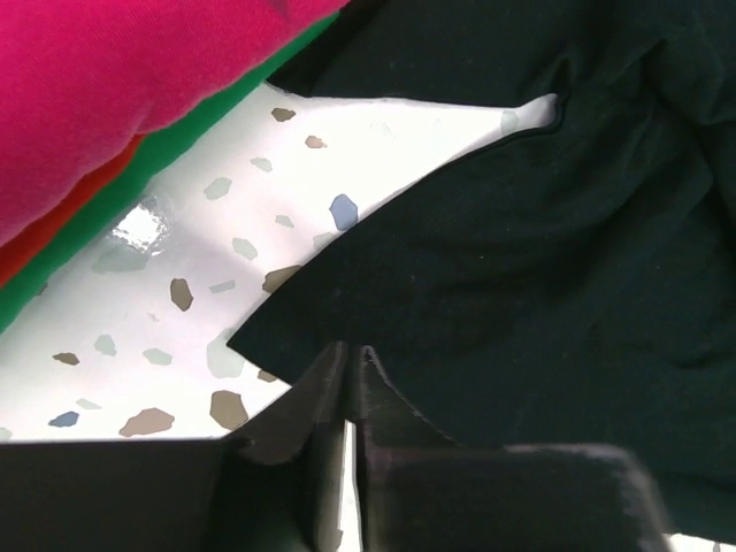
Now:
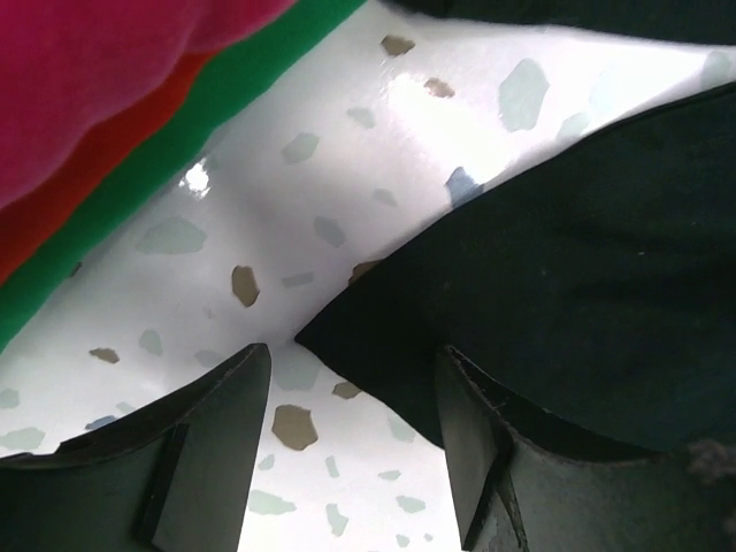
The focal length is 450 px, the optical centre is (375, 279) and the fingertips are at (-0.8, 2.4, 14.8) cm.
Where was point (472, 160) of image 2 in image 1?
[348, 188]
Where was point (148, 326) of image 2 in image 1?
[103, 331]
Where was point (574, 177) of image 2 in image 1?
[422, 204]
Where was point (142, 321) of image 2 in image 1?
[97, 328]
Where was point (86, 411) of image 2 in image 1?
[50, 408]
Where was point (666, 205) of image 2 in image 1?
[490, 220]
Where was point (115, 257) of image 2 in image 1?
[76, 277]
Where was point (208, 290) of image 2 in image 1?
[152, 299]
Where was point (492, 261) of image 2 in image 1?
[372, 268]
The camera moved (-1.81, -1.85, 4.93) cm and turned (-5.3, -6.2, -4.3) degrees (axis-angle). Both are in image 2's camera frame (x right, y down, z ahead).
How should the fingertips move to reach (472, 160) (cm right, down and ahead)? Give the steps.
Same point in image 1: (348, 188)
Lens distortion: small
With the camera's turn undone = (348, 188) rotated by (5.3, 6.2, 4.3) degrees = (405, 144)
Parallax in x = 405 − 472 = -67 px
Pixels from centre = 405 − 375 = 30 px
Depth = (focal length × move right − pixels from centre × move ahead) / parallax = (450 × (-1.81) − 30 × 4.93) / (-67) = (-814.5 − 147.9) / (-67) = -962.4 / (-67) = 14.4 cm
Right of the camera = (x − centre x) × depth / focal length = (472 − 375) × 14.4 / 450 = 3.1 cm
Down from the camera = (y − centre y) × depth / focal length = (160 − 279) × 14.4 / 450 = -3.8 cm
From the fingertips = (right, down, depth) − fingertips = (3.1, -3.8, 14.4) − (-0.8, 2.4, 14.8) = (3.9, -6.2, -0.4) cm
Would closing now pinch that exact spot? no
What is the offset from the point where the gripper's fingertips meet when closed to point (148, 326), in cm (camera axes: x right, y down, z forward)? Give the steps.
Same point in image 1: (103, 331)
Lens distortion: small
With the camera's turn undone = (103, 331) rotated by (5.3, 6.2, 4.3) degrees = (165, 270)
Parallax in y = 270 − 326 = -56 px
Pixels from centre = 270 − 279 = -9 px
Depth = (focal length × move down − pixels from centre × move ahead) / parallax = (450 × (-1.85) − (-9) × 4.93) / (-56) = (-832.5 − (-44.37)) / (-56) = -788.13 / (-56) = 14.1 cm
Right of the camera = (x − centre x) × depth / focal length = (148 − 375) × 14.1 / 450 = -7.1 cm
Down from the camera = (y − centre y) × depth / focal length = (326 − 279) × 14.1 / 450 = 1.5 cm
From the fingertips = (right, down, depth) − fingertips = (-7.1, 1.5, 14.1) − (-0.8, 2.4, 14.8) = (-6.3, -0.9, -0.7) cm
Would closing now pinch that exact spot? no
